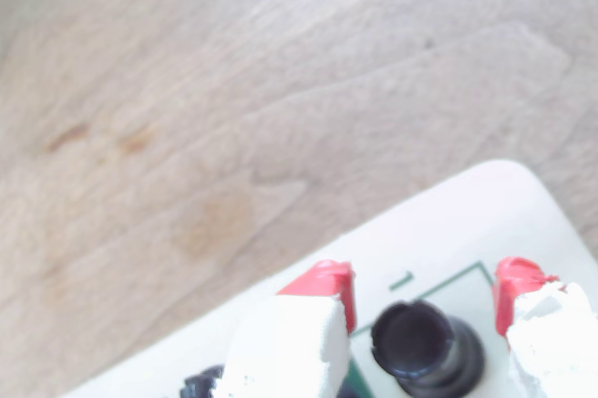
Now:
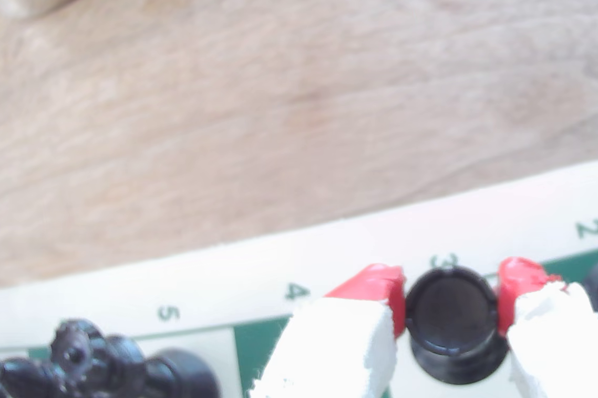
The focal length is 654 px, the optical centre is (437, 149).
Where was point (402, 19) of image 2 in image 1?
[103, 173]
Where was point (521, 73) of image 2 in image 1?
[196, 201]
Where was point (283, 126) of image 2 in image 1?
[42, 302]
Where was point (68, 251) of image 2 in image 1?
out of view
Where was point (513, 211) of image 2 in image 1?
[205, 347]
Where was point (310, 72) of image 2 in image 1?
[50, 247]
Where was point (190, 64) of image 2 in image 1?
out of view
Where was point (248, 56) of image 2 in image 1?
[13, 242]
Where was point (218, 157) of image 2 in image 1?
[12, 338]
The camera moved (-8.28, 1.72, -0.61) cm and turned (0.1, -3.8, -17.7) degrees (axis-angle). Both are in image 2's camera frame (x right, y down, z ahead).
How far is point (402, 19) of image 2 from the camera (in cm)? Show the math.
Same point in image 1: (103, 173)
Lens distortion: too large to triangulate
Depth by eye: about 19.9 cm
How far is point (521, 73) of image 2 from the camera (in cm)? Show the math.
Same point in image 1: (196, 201)
Lens distortion: too large to triangulate
Depth by eye: about 18.5 cm
